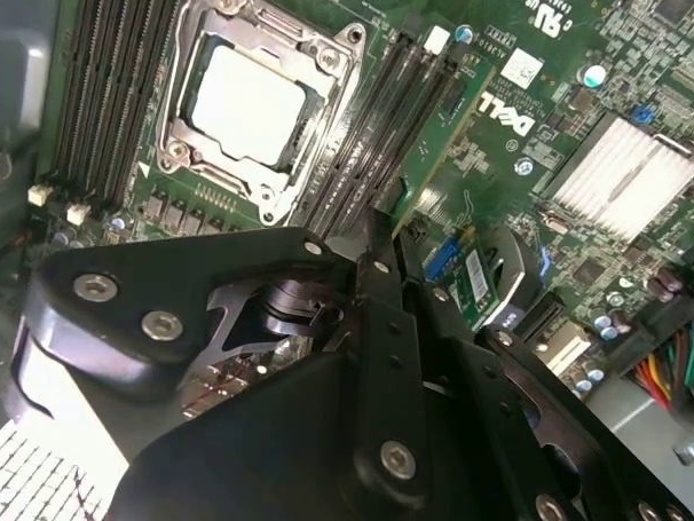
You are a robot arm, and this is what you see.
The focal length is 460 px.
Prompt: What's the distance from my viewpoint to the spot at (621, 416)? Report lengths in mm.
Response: 236 mm

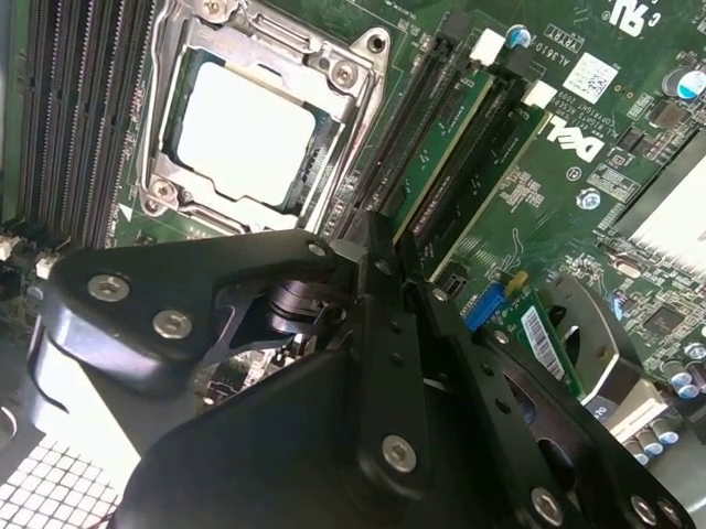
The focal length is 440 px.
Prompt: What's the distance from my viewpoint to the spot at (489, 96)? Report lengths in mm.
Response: 142 mm

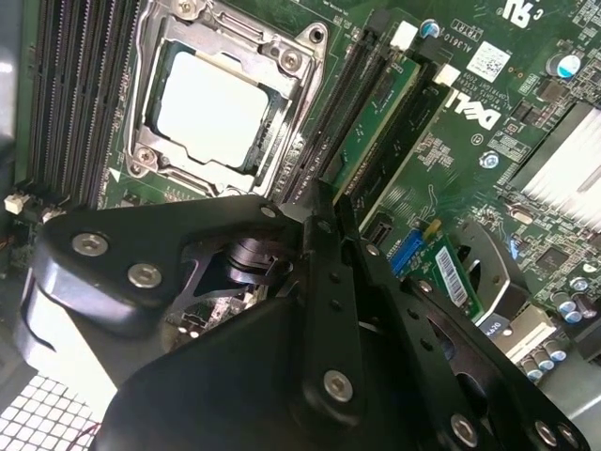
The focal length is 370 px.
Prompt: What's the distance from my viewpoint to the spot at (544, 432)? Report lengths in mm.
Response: 80 mm

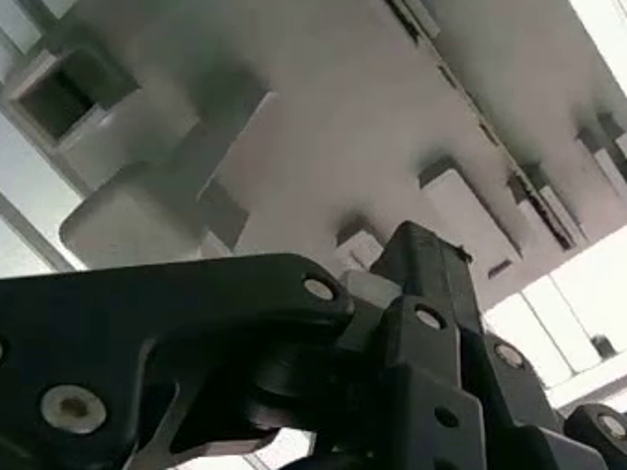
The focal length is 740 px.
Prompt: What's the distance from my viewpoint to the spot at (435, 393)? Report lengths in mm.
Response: 95 mm

